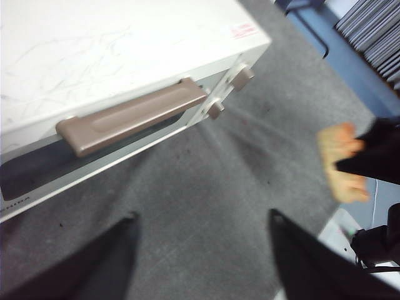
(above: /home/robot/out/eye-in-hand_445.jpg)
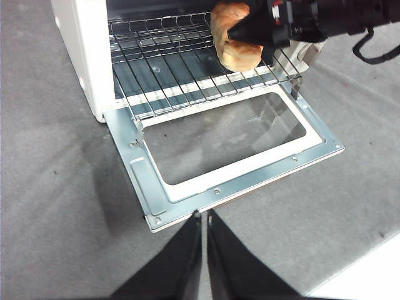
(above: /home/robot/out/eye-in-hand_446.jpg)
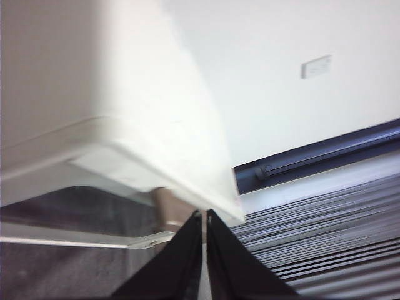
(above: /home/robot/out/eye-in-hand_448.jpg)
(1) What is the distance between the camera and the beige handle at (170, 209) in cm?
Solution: Estimated at 19.6 cm.
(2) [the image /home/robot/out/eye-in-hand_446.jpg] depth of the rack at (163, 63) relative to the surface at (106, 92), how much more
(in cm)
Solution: By about 13.4 cm.
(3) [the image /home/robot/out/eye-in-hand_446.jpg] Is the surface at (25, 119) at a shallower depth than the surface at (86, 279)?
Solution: nope
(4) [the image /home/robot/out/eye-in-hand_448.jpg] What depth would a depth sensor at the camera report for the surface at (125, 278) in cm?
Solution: Depth: 46.1 cm.
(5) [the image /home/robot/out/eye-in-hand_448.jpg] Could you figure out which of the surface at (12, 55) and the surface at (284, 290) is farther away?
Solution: That would be the surface at (12, 55).
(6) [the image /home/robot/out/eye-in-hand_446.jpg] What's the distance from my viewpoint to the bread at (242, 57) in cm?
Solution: Its depth is about 36.4 cm.
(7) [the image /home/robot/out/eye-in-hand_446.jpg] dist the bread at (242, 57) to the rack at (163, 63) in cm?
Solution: Somewhere around 15.1 cm.
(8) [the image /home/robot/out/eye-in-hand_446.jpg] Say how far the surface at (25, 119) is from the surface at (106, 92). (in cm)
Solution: It comes to 13.3 cm.
